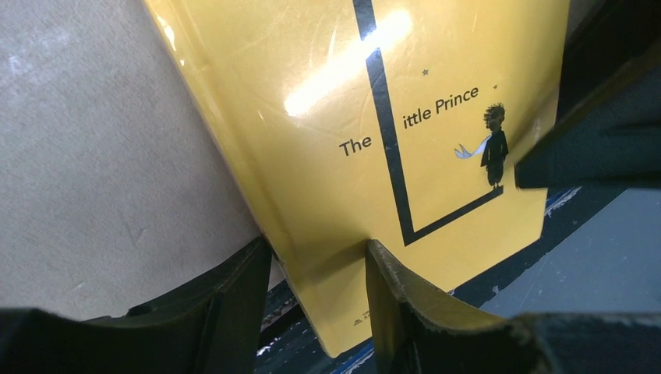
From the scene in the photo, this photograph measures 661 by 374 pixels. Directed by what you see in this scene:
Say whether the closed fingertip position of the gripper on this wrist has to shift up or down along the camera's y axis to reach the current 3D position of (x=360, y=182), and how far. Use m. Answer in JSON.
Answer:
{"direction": "up", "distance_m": 0.027}

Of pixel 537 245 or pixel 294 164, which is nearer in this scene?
pixel 294 164

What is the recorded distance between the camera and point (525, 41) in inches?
5.26

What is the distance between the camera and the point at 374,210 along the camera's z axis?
140mm

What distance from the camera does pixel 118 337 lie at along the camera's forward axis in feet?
0.141

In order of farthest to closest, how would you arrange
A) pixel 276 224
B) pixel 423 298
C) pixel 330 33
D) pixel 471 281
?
pixel 471 281
pixel 276 224
pixel 330 33
pixel 423 298

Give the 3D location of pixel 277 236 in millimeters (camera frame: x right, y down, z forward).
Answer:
(-21, 18, 127)

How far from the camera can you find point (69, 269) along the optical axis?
118mm

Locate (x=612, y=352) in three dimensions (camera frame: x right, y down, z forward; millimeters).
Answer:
(26, 15, 31)

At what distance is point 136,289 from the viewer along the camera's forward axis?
5.22 inches

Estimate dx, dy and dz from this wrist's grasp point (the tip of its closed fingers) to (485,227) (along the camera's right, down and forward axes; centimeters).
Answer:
(8.7, -0.4, 2.9)

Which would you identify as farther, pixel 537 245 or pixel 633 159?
pixel 537 245

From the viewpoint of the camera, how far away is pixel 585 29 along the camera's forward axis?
146 mm

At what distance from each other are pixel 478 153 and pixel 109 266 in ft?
0.513

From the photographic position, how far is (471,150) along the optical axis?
147mm

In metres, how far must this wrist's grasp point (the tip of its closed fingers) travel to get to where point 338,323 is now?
0.045

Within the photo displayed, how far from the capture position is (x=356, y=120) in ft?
0.388

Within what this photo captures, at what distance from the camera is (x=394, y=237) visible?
0.152 m

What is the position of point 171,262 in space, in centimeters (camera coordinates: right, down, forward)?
(-6.5, 3.0, 13.3)

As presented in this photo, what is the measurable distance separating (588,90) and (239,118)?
0.150 metres

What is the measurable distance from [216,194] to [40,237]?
57 mm

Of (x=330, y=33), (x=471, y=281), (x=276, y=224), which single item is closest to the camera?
(x=330, y=33)

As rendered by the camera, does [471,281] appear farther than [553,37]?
Yes

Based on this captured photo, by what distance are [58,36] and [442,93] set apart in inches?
4.76

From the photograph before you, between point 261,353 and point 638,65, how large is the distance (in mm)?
208

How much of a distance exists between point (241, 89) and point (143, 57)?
0.030 metres

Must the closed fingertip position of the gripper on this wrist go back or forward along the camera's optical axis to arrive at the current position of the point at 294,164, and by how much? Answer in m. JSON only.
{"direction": "back", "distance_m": 0.032}
